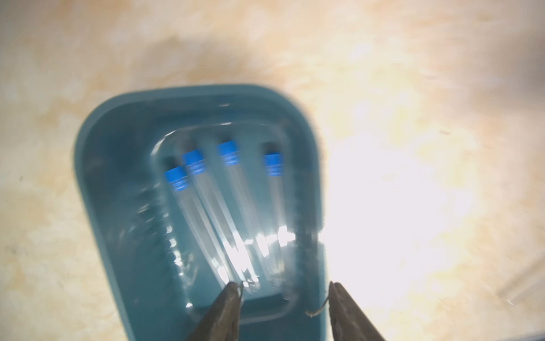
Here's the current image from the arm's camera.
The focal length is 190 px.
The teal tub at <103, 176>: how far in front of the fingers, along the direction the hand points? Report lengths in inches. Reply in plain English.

2.3 inches forward.

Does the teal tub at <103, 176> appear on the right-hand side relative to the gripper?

no

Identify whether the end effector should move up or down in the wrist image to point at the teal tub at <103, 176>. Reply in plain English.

In the picture, up.

